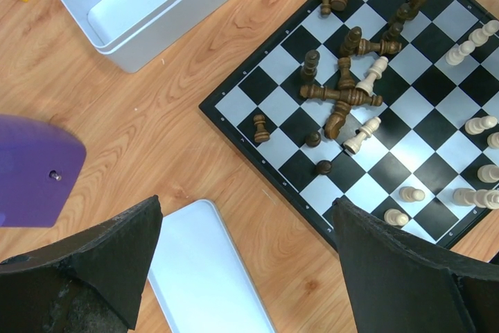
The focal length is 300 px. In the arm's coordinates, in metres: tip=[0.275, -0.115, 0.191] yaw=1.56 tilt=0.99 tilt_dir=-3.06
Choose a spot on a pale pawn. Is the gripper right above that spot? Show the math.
Pale pawn: pixel (377, 69)
Where the gripper would land: (269, 201)
Gap right in the image ≈ 0.109 m
Gap up in the image ≈ 0.131 m
Image right, in the arm's axes = (cos(yaw), sin(yaw)) = (cos(1.56), sin(1.56)) = (0.011, 1.000)
Image up, in the arm's axes = (-sin(yaw), cos(yaw)) = (-1.000, 0.011)
Move = gap right × image right + gap up × image up = 0.109 × (0.011, 1.000) + 0.131 × (-1.000, 0.011) = (-0.130, 0.110) m
Goal = tip + move = (0.275, -0.115) + (-0.130, 0.110) = (0.145, -0.005) m
Distance to move = √((-0.130)² + 0.110²) = 0.170 m
Lined up (within 0.02 m)? 0.170 ≥ 0.02, so no
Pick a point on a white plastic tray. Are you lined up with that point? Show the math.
White plastic tray: pixel (208, 298)
Where the gripper would land: (269, 201)
Gap right in the image ≈ -0.066 m
Gap up in the image ≈ -0.108 m
Image right, in the arm's axes = (cos(yaw), sin(yaw)) = (cos(1.56), sin(1.56)) = (0.011, 1.000)
Image up, in the arm's axes = (-sin(yaw), cos(yaw)) = (-1.000, 0.011)
Move = gap right × image right + gap up × image up = -0.066 × (0.011, 1.000) + (-0.108) × (-1.000, 0.011) = (0.107, -0.067) m
Goal = tip + move = (0.275, -0.115) + (0.107, -0.067) = (0.382, -0.182) m
Distance to move = √(0.107² + (-0.067)²) = 0.126 m
Lined up (within 0.02 m)? 0.126 ≥ 0.02, so no
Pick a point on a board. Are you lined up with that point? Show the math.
Board: pixel (420, 154)
Where the gripper would land: (269, 201)
Gap right in the image ≈ 0.152 m
Gap up in the image ≈ 0.049 m
Image right, in the arm's axes = (cos(yaw), sin(yaw)) = (cos(1.56), sin(1.56)) = (0.011, 1.000)
Image up, in the arm's axes = (-sin(yaw), cos(yaw)) = (-1.000, 0.011)
Move = gap right × image right + gap up × image up = 0.152 × (0.011, 1.000) + 0.049 × (-1.000, 0.011) = (-0.047, 0.153) m
Goal = tip + move = (0.275, -0.115) + (-0.047, 0.153) = (0.228, 0.038) m
Distance to move = √((-0.047)² + 0.153²) = 0.160 m
Lined up (within 0.02 m)? 0.160 ≥ 0.02, so no
